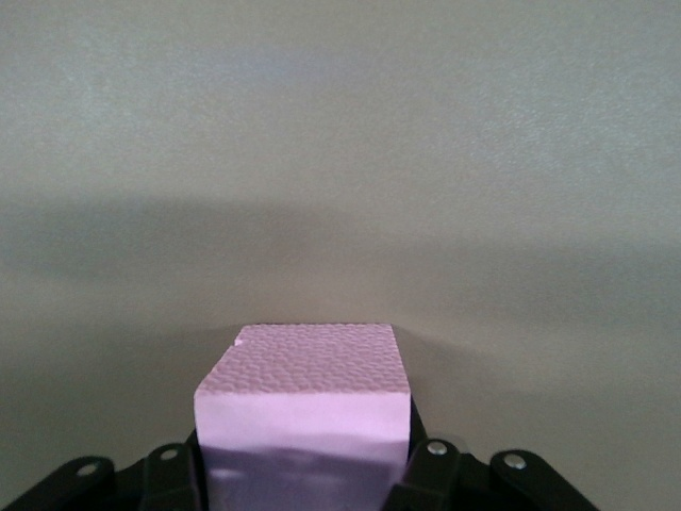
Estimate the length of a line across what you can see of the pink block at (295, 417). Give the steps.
True size ≈ 6.1 cm
Edges: (196, 417), (409, 417)
Apparent size = 409 − 196 = 213 px
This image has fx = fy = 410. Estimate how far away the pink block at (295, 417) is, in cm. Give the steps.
Distance from the camera = focal length × true size ÷ apparent size = 410 × 6.1 ÷ 213 = 11.7 cm
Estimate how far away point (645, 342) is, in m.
0.167
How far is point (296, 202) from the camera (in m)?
0.162
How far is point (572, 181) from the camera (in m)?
0.156
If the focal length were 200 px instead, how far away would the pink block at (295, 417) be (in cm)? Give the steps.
Distance from the camera = focal length × true size ÷ apparent size = 200 × 6.1 ÷ 213 = 5.7 cm
